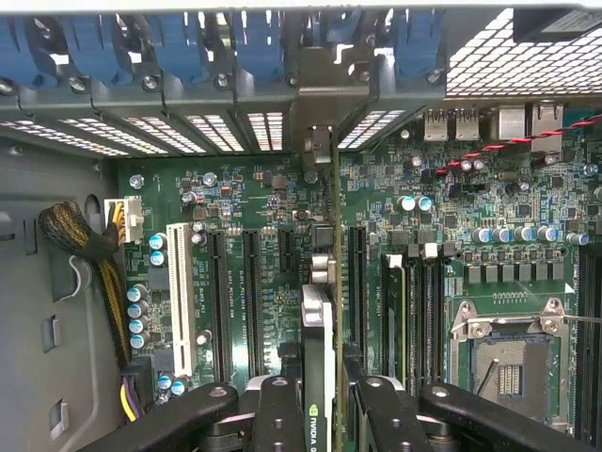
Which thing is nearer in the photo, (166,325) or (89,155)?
(89,155)

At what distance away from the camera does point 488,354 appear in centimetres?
22.8

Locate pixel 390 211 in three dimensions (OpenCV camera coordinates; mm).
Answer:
(54, -12, 221)

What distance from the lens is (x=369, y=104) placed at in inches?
4.69

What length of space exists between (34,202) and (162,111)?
0.08m

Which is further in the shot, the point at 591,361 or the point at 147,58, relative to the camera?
the point at 591,361

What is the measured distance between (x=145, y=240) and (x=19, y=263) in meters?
0.08

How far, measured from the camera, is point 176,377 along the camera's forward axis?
0.22 meters

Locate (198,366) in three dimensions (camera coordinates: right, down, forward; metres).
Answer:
(-0.061, 0.082, 0.221)

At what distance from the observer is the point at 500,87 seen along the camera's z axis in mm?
169

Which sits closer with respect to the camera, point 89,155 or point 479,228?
point 89,155

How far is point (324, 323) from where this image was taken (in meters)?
0.14

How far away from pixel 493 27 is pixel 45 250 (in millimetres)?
187

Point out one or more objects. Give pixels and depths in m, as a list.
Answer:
- blue latches (179,47): 0.092 m
- motherboard (245,192): 0.217 m

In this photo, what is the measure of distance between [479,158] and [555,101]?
0.05m

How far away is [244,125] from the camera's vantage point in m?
0.14

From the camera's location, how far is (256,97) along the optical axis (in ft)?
0.35

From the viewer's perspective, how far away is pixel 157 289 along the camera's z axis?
21.7 centimetres
